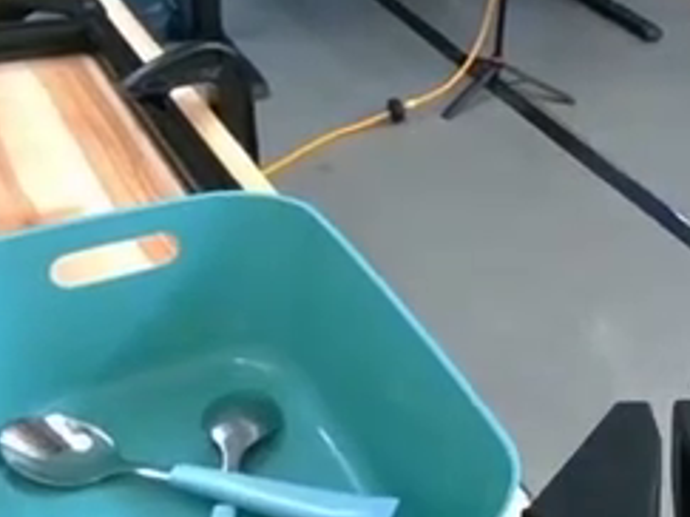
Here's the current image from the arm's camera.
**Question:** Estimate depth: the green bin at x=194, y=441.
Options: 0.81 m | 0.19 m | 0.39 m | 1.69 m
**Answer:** 0.39 m

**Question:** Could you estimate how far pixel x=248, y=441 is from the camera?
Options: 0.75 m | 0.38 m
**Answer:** 0.38 m

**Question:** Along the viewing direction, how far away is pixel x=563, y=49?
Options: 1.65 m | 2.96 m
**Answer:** 2.96 m

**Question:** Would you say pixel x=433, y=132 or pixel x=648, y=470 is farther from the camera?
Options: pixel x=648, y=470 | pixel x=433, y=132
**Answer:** pixel x=433, y=132

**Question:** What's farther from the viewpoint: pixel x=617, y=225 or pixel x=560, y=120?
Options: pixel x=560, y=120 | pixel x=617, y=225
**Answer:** pixel x=560, y=120

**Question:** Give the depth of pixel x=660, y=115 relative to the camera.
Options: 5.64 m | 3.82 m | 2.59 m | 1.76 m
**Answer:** 2.59 m

